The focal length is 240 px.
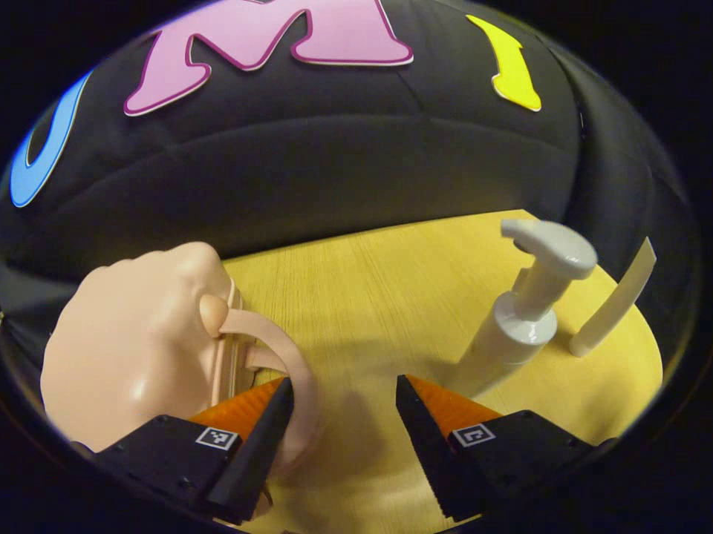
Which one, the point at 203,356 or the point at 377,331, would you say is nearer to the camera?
the point at 203,356

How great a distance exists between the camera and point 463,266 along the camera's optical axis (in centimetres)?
35.1

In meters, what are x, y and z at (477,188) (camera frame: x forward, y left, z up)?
(0.389, -0.229, 0.168)

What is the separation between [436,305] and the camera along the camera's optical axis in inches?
11.67

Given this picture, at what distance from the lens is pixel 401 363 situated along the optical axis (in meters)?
0.23

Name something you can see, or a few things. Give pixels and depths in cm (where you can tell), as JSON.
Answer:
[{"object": "suitcase", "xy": [128, 348]}, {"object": "tabletop", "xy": [373, 296], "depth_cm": 32.1}]

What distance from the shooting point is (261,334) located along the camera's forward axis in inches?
6.14

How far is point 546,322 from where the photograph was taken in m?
0.10

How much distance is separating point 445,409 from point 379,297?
0.746 feet

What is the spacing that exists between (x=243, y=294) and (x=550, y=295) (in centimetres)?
36.8

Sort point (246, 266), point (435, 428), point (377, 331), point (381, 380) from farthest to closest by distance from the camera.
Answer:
point (246, 266) > point (377, 331) > point (381, 380) > point (435, 428)

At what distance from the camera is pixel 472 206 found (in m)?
0.43

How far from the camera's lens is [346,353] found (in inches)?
9.87

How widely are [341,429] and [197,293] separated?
0.19 metres

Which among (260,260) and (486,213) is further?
(486,213)

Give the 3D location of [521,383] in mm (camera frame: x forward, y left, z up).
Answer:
(183, -181, -141)

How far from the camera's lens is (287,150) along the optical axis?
25.7cm

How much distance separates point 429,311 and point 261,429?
251 millimetres
